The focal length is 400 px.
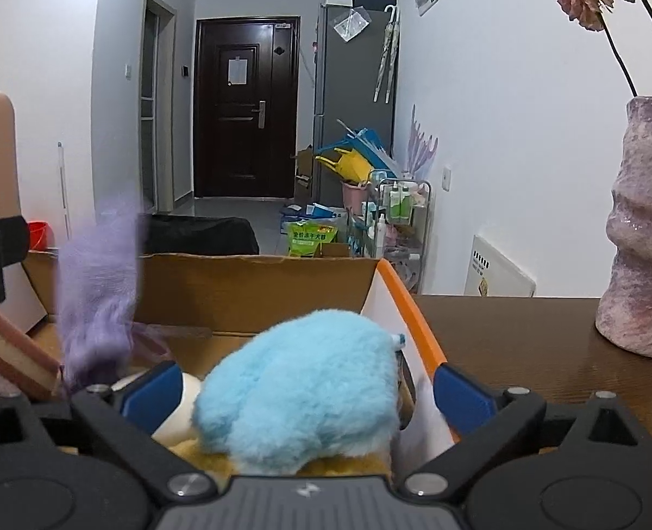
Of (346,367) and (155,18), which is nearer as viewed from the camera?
(346,367)

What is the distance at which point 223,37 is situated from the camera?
3.875 meters

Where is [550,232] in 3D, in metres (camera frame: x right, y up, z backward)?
(0.531, 0.078, -0.854)

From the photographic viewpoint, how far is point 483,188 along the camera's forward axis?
1248mm

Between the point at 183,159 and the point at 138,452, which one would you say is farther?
the point at 183,159

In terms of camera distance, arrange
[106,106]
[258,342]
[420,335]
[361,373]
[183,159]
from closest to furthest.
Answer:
[361,373]
[258,342]
[420,335]
[106,106]
[183,159]

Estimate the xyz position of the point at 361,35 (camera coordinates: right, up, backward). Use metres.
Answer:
(0.253, 1.570, -2.455)

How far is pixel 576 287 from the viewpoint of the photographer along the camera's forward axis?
736mm

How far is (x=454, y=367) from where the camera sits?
0.414ft

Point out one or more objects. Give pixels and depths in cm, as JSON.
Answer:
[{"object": "table", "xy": [553, 346], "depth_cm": 32.3}, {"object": "blurred purple cloth", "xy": [100, 292], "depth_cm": 23.6}, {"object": "fluffy light-blue plush", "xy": [303, 390], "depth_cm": 12.5}]

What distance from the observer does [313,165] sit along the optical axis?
2.815 m

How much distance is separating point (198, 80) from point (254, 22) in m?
0.906

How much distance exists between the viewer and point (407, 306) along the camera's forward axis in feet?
0.761

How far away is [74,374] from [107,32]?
9.251ft

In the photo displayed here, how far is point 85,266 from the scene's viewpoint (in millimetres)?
244

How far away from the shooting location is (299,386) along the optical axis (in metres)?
0.126

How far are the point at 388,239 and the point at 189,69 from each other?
3.345m

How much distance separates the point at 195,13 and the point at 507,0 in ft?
13.016
